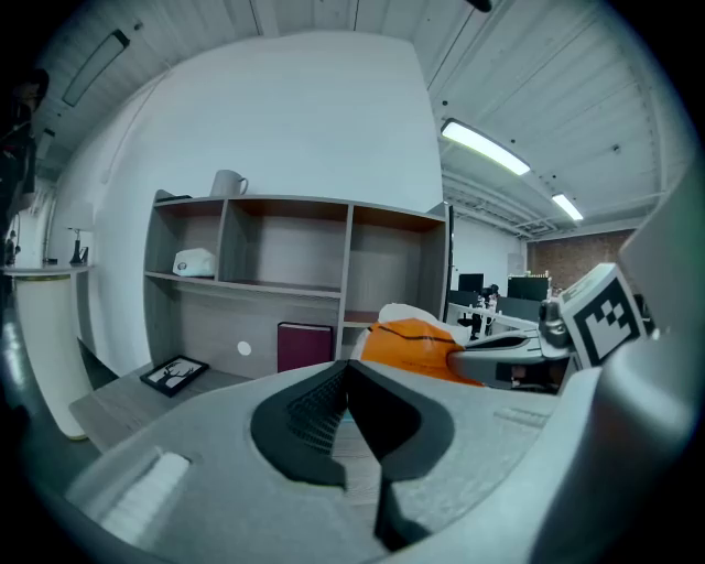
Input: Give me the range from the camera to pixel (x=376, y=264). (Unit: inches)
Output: around 19.7 inches
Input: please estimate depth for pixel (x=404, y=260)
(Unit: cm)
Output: around 50.9 centimetres
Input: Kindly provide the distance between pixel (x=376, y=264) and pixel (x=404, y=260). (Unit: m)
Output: around 0.095 metres
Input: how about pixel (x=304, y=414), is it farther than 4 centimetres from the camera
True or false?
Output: true
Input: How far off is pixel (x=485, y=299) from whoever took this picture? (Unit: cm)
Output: around 237.3 centimetres
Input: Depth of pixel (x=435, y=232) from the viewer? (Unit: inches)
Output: around 16.8 inches
